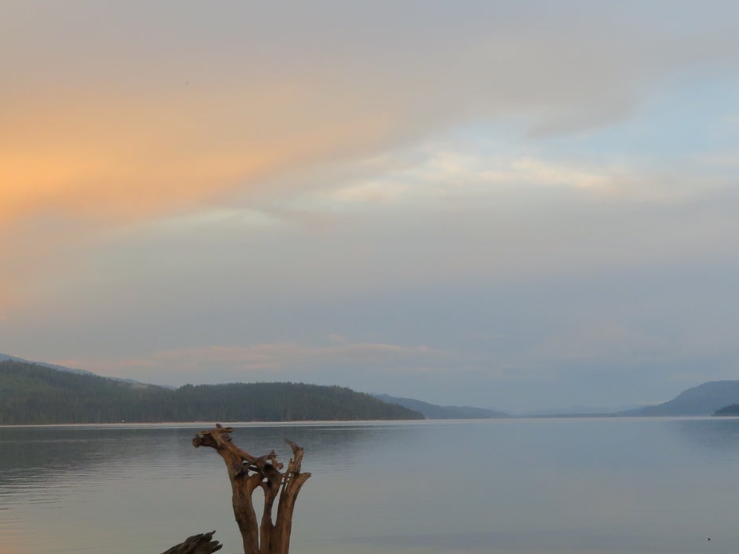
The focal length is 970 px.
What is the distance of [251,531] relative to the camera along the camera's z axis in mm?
10011

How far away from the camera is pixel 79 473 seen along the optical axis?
54349 millimetres

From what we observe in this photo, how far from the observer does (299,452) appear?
412 inches

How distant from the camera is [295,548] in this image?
25.0 meters

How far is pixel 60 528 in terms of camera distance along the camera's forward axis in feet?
98.9

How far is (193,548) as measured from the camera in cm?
1250
